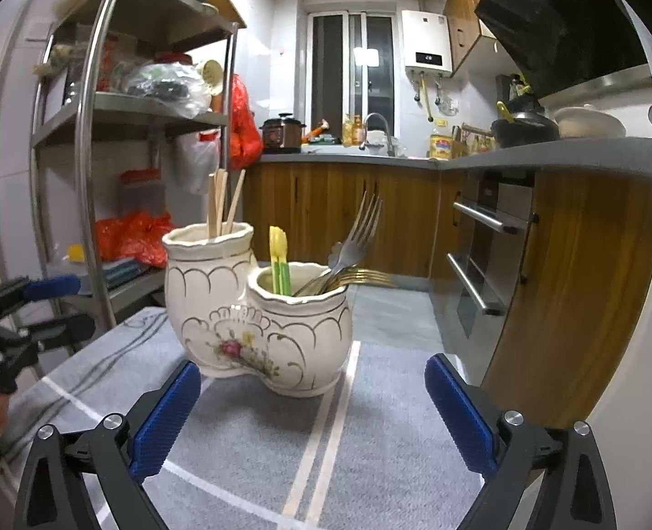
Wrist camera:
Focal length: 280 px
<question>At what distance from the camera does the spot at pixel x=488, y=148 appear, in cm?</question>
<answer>148.7 cm</answer>
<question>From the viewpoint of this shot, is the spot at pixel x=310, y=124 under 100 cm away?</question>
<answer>no</answer>
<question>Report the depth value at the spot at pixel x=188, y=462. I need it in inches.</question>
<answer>5.7 in</answer>
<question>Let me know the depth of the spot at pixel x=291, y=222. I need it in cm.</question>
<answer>171.1 cm</answer>
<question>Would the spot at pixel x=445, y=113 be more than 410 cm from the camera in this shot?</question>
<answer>no</answer>
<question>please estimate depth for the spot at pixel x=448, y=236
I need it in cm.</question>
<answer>125.4 cm</answer>
